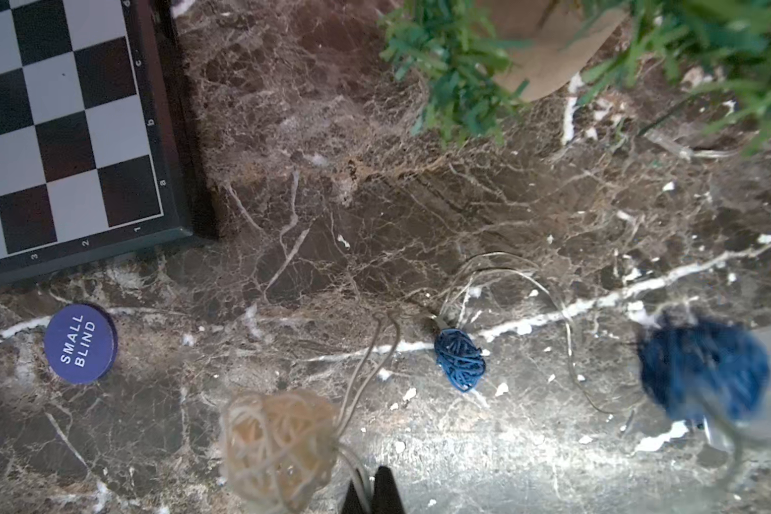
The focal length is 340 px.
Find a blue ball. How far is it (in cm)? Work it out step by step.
Position in the image: (704, 360)
Edges: (700, 422), (706, 319)
Size in the image = sqrt((706 - 700)**2 + (422 - 319)**2) = 103 px
Real size ~ 5.5 cm
Distance from the camera = focal length * real size / size in the image = 340 * 5.5 / 103 = 18.2 cm
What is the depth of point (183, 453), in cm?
21.6
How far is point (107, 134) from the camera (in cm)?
18.8
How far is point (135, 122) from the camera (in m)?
0.19
